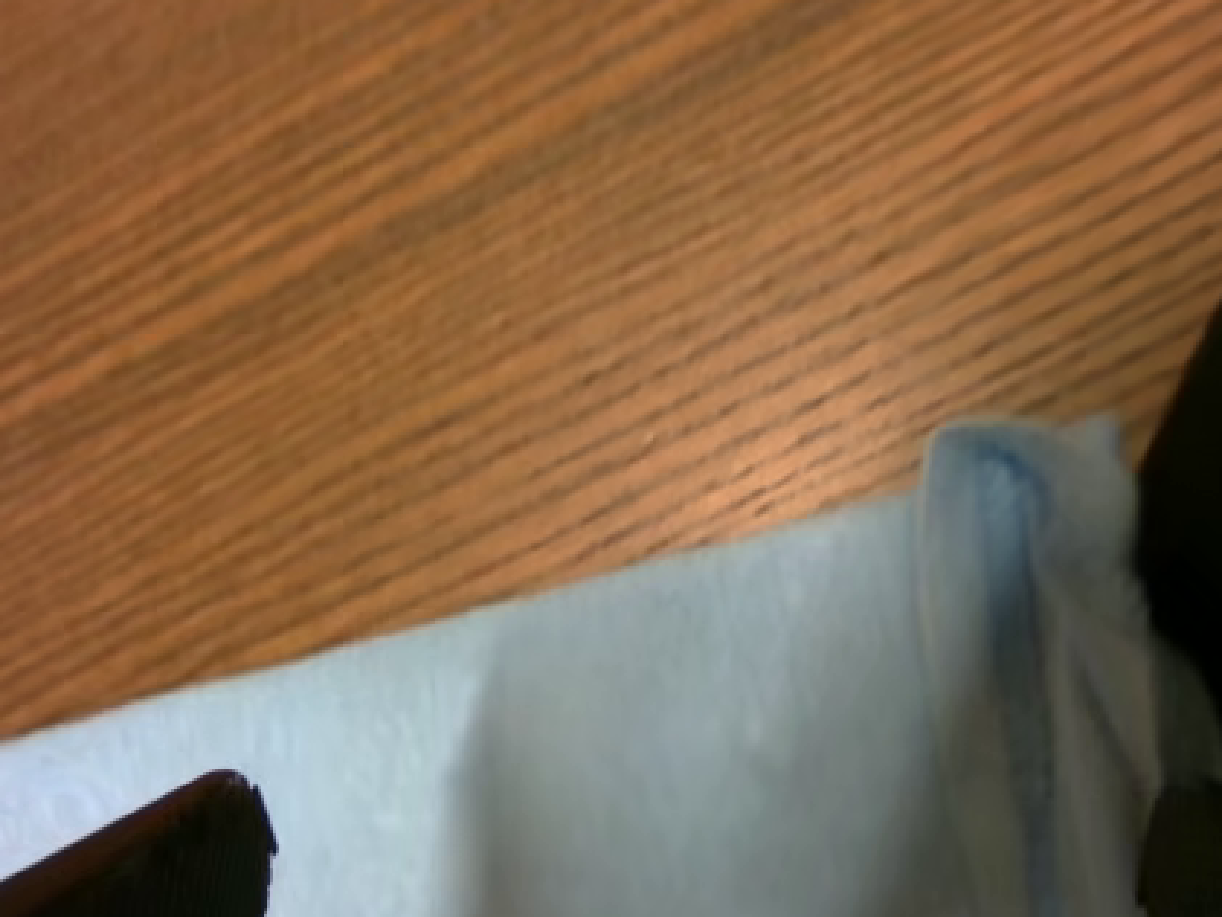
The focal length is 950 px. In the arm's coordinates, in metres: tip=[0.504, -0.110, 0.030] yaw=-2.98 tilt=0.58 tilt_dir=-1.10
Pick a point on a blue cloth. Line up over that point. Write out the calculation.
Blue cloth: at (761, 773)
Going straight down, the gripper lands at: (755, 764)
Offset right in the picture ~ 0.001 m
Offset up in the picture ~ -0.001 m
Picture right, in the arm's axes = (cos(yaw), sin(yaw)) = (cos(-2.98), sin(-2.98)) = (-0.987, -0.161)
Picture up, in the arm's axes = (-sin(yaw), cos(yaw)) = (0.161, -0.987)
Move = offset right * picture right + offset up * picture up = 0.001 * (-0.987, -0.161) + (-0.001) * (0.161, -0.987) = (-0.001, 0.001) m
Target = tip + move = (0.504, -0.110) + (-0.001, 0.001) = (0.503, -0.109) m
Length of the move = sqrt((-0.001)**2 + 0.001**2) = 0.001 m
Lined up already (within 0.02 m)? 0.001 < 0.02, so yes
